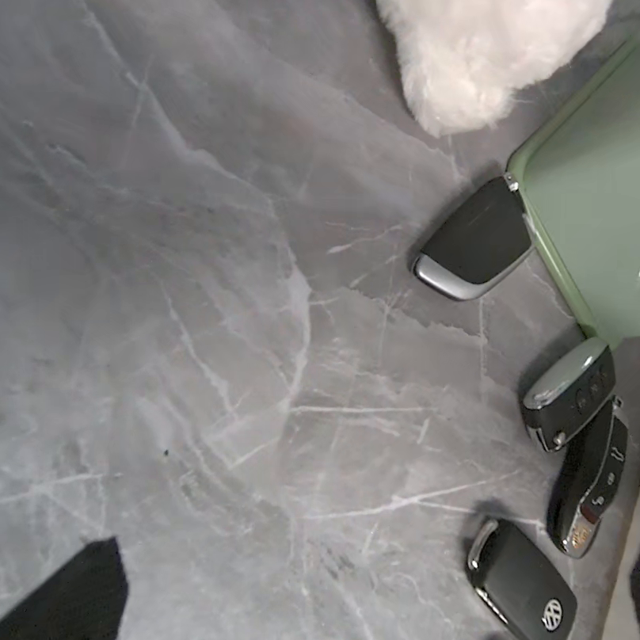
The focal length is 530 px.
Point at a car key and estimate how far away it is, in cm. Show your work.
Location: (517, 581)
Edge pixels: (494, 612), (550, 562)
Apparent size = sqrt((550 - 494)^2 + (612 - 562)^2) = 75 px
Physical size ≈ 3.4 cm
Distance = focal length * physical size / apparent size = 530 * 3.4 / 75 = 24.0 cm
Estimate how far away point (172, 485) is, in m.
0.18
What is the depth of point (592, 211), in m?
0.26
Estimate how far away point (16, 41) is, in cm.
17.2
